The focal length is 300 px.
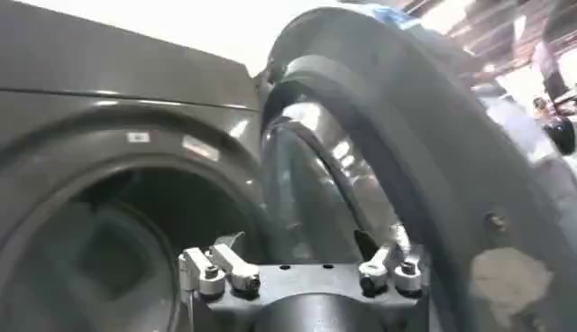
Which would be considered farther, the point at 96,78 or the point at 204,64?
the point at 204,64

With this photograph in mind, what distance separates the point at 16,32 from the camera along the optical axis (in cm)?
37.4

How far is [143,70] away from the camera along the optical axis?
49.4 centimetres

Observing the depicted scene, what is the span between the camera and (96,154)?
1.335ft

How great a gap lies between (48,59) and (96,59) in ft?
0.198

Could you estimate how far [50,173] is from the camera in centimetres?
36.0

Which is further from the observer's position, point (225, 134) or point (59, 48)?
point (225, 134)

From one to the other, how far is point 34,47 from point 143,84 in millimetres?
139

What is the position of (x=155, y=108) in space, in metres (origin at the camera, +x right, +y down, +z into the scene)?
(-0.214, -0.094, 0.484)

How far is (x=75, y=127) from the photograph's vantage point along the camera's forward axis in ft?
1.283

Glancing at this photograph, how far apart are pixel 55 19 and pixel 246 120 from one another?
0.357 metres

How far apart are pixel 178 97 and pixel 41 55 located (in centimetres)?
19.5

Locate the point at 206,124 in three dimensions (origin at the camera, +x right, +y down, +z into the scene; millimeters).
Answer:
(-150, -79, 553)

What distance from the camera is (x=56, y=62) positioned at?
1.291ft

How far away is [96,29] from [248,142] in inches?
12.64

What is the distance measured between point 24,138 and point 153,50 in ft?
0.853

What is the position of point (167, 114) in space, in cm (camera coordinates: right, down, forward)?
(-20.1, -8.8, 49.9)

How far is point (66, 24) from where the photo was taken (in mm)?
422

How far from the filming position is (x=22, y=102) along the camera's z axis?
35.2cm

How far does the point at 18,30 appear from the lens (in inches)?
14.80
